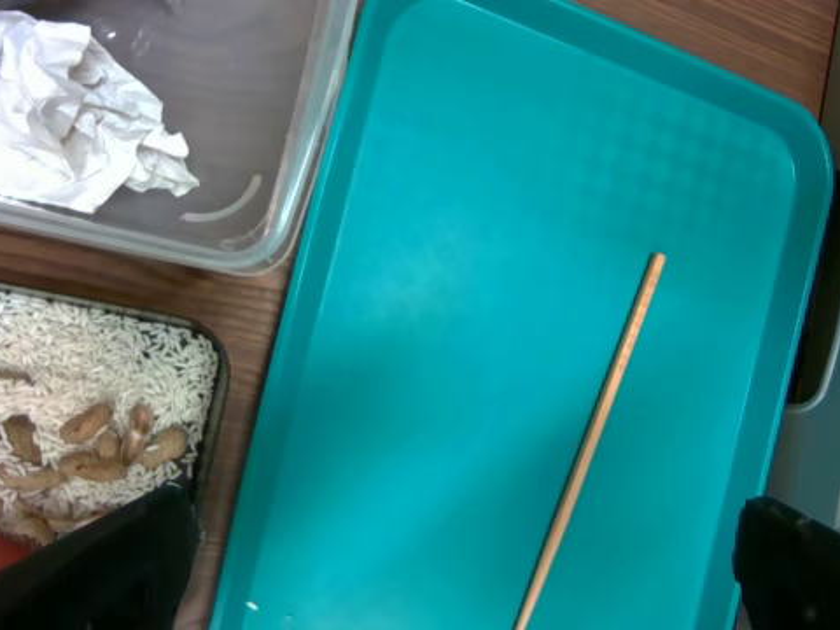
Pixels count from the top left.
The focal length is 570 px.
Are my finger tips less than 50 cm off from the chopstick?
Answer:
Yes
